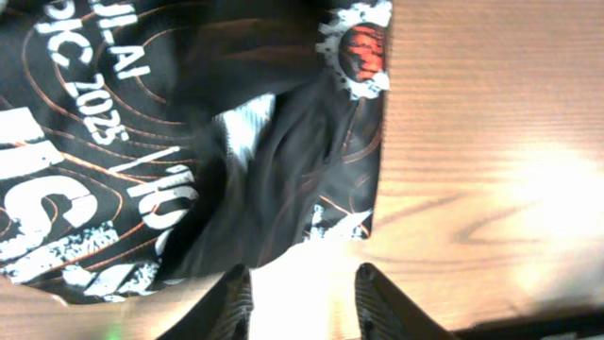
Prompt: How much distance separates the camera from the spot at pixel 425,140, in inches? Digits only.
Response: 8.0

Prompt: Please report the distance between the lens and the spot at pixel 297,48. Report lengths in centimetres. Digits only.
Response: 14.5

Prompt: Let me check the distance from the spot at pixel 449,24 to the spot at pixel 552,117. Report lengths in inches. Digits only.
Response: 4.5

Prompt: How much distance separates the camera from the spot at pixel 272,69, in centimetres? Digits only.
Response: 14.5

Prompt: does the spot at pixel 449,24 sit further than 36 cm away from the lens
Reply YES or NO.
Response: NO

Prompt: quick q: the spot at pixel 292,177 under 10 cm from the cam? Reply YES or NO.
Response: NO

